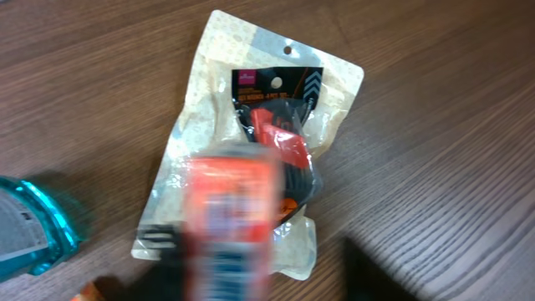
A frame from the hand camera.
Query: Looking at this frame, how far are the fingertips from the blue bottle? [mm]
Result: 156mm
